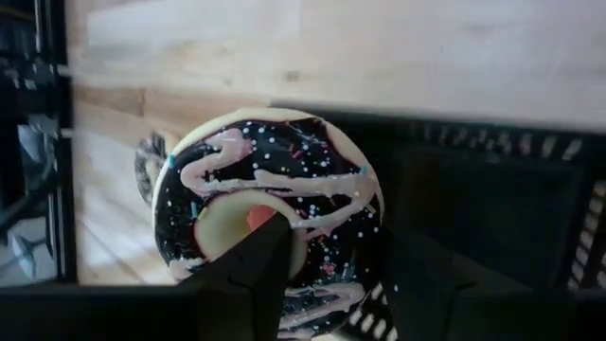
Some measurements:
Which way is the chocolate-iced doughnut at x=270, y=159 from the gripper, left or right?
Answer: Hmm, left.
